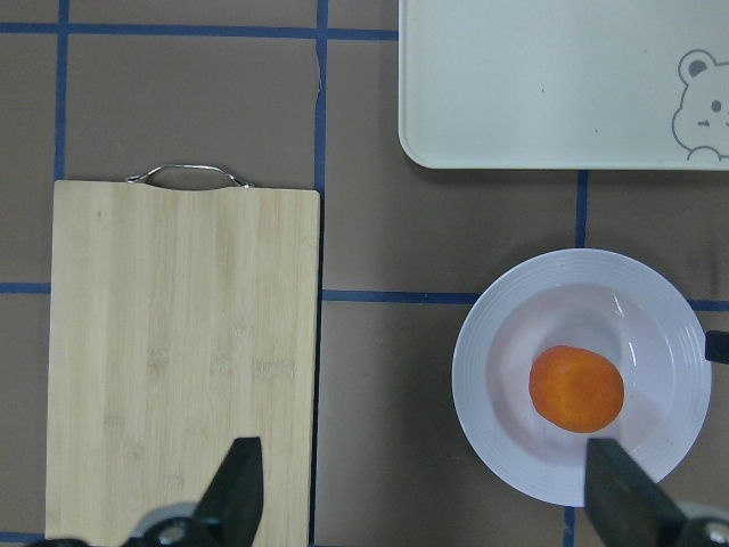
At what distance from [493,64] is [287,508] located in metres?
0.444

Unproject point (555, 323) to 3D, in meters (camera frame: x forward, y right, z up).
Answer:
(0.477, 0.169, -0.043)

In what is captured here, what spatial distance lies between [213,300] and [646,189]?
40.7 centimetres

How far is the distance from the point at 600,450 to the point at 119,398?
0.453 m

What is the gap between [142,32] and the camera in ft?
1.595

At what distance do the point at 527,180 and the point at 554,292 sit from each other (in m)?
0.105

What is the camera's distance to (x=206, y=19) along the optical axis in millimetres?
485

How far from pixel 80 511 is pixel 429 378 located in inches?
13.51

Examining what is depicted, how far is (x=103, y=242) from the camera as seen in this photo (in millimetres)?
482

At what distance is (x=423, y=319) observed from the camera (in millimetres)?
487

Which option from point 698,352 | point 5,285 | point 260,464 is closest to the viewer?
point 260,464

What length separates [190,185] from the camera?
1.593 feet

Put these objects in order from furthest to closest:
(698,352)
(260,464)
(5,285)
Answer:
(5,285) → (698,352) → (260,464)

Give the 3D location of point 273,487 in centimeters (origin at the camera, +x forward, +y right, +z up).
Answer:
(47.9, -8.5, -19.2)

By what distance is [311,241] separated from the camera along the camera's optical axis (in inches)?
18.86

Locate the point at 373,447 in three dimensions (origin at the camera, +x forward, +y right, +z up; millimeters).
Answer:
(488, 5, -159)

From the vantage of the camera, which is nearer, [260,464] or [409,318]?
[260,464]

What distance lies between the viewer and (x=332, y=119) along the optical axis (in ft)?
1.588

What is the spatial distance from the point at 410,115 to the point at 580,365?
26.0cm

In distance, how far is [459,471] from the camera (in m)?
0.489

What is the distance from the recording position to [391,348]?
1.599 feet

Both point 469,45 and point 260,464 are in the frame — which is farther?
point 469,45
